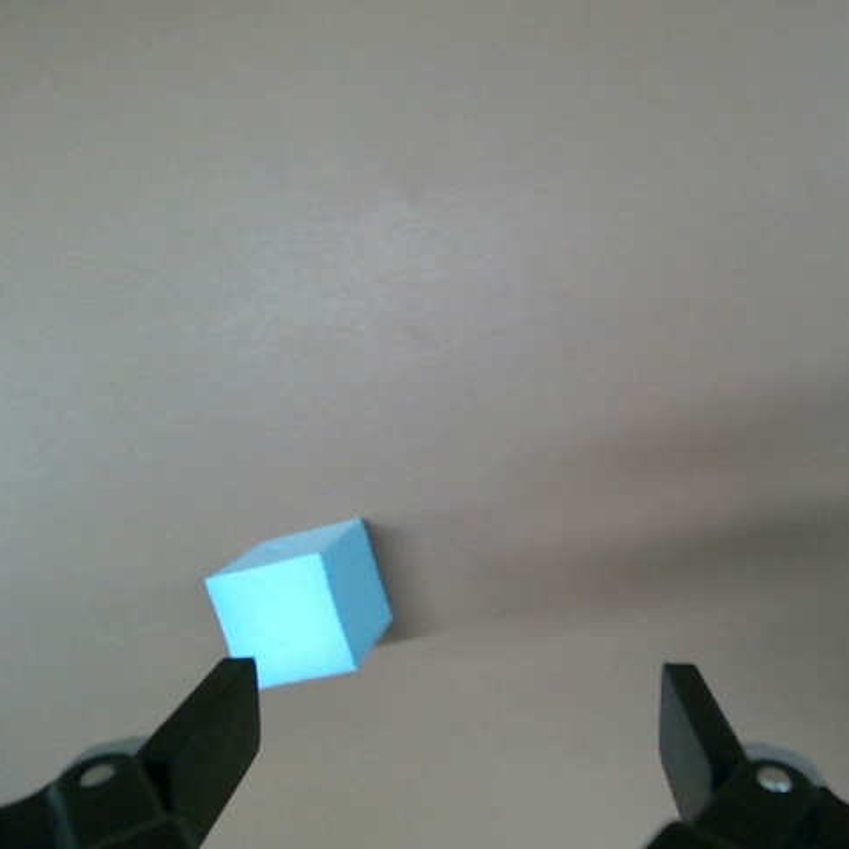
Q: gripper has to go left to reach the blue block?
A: yes
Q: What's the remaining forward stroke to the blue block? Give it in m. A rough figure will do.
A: ~0.15 m
